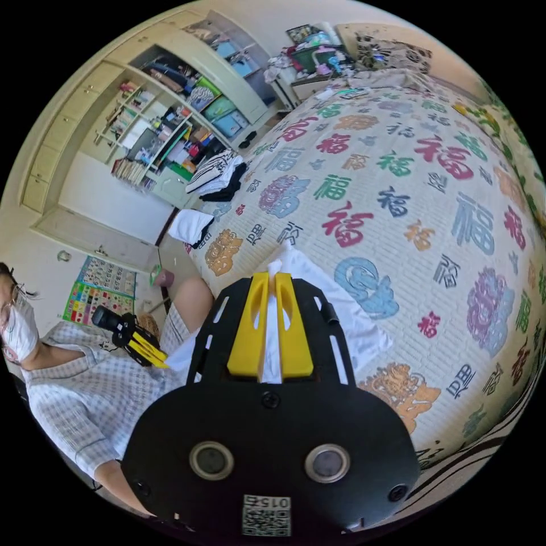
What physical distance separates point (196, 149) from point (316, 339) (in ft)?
7.98

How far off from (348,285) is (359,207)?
0.18 metres

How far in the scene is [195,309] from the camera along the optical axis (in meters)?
0.50

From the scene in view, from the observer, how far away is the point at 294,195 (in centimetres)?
43.1

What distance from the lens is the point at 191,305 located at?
0.49 metres

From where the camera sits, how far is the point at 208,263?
21.96 inches

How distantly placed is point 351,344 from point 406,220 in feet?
0.91

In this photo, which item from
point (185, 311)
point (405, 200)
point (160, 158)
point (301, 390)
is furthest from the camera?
point (160, 158)

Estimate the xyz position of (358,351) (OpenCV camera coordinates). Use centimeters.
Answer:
(16.3, 14.0, 25.4)

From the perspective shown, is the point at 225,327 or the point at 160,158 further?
the point at 160,158

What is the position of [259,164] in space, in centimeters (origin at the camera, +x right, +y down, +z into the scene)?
(-5.0, -46.8, 57.4)

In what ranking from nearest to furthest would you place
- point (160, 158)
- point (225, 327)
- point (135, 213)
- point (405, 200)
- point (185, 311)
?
point (225, 327) → point (405, 200) → point (185, 311) → point (160, 158) → point (135, 213)

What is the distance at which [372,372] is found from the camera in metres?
0.23

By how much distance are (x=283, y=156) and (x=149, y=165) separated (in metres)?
1.75

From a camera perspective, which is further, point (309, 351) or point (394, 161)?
point (394, 161)

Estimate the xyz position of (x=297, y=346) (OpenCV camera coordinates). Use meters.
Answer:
(0.012, 0.031, 0.067)

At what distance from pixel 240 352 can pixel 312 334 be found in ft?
0.11

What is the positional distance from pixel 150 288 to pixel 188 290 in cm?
152.6

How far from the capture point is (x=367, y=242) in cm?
29.2

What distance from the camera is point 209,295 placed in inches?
21.57

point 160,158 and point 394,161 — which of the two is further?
point 160,158

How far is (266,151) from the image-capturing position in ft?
1.87

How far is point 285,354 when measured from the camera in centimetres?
6.4
